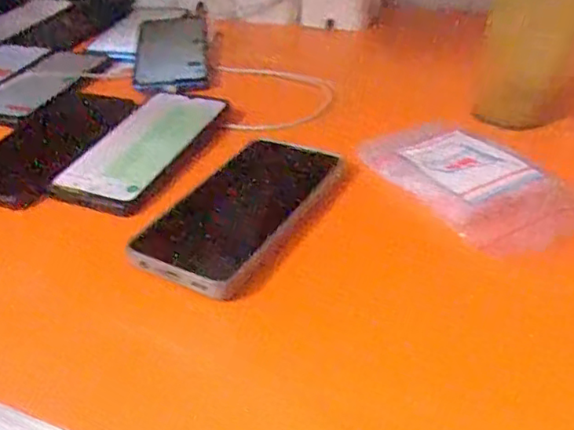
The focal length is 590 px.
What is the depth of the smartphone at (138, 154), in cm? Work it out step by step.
Edges: (80, 205), (209, 97)
Real size parallel to the image plane ≈ 13.3 cm
Size in pixels = √((209 - 80)² + (205 - 97)²) = 168 px
Distance = focal length × real size / size in pixels = 590 × 13.3 / 168 = 46.7 cm
